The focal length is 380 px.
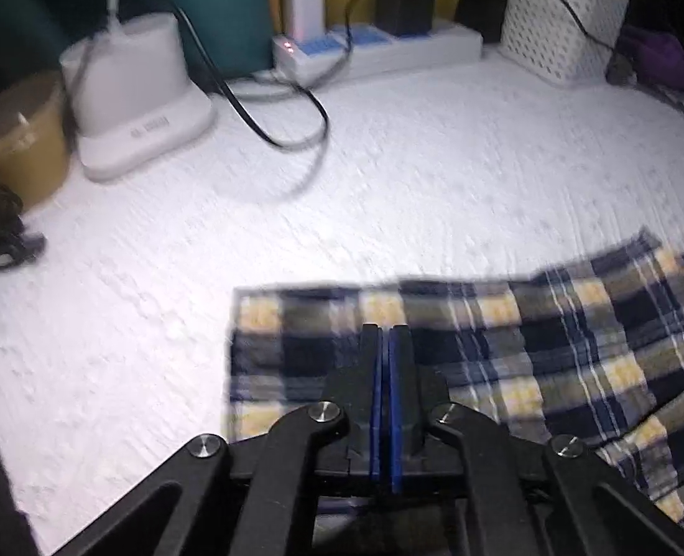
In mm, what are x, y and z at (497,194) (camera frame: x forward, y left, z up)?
(199, -87, 46)

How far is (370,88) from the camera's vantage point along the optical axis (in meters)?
0.270

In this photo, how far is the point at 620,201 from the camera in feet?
0.645

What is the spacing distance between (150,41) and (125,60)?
21 mm

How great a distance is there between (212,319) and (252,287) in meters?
0.023

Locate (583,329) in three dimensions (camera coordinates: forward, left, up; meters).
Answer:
(0.138, -0.101, -0.025)

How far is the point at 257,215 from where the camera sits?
190 mm

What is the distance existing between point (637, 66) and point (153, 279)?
0.517 m

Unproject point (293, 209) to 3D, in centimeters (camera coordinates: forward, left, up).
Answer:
(19.2, 2.5, 3.4)

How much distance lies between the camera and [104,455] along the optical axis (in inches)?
4.58

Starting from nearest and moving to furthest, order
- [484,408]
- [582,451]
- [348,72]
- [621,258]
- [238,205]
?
[582,451]
[484,408]
[621,258]
[238,205]
[348,72]

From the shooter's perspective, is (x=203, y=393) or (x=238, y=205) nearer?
(x=203, y=393)

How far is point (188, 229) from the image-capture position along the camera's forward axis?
0.184 m

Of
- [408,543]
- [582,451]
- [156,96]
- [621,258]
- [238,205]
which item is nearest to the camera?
[582,451]

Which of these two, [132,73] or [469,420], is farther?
[132,73]

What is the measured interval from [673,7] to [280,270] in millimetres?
661

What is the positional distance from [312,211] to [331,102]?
0.368ft

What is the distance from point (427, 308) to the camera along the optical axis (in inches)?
5.92

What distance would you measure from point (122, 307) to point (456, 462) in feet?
0.501

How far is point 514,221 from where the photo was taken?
18.7cm

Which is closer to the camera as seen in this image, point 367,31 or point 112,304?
point 112,304

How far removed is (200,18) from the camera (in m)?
0.217

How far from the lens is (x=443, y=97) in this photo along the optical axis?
26.3 cm
